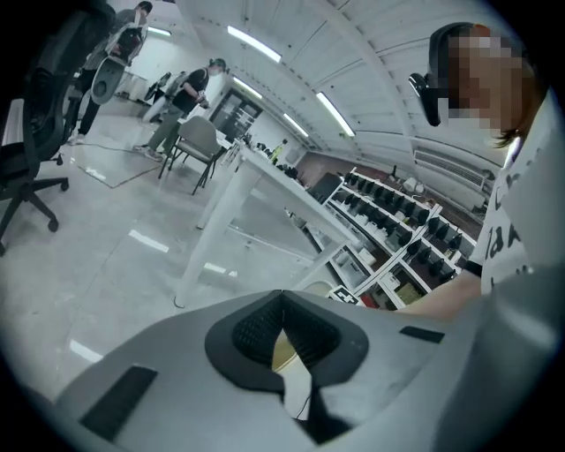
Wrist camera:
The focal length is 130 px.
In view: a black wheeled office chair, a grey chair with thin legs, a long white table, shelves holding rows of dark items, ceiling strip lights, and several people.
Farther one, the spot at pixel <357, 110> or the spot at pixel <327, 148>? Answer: the spot at pixel <327, 148>
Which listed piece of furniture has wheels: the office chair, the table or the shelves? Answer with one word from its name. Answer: chair
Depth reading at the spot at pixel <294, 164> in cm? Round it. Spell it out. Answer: five hundred fourteen centimetres
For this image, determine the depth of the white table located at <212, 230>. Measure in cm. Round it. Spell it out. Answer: thirty-six centimetres
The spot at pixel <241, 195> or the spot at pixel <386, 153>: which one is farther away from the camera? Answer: the spot at pixel <386, 153>
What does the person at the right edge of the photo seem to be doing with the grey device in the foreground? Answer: Holding or handling it
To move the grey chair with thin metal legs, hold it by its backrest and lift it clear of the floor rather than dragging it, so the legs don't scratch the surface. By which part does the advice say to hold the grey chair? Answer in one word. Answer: backrest
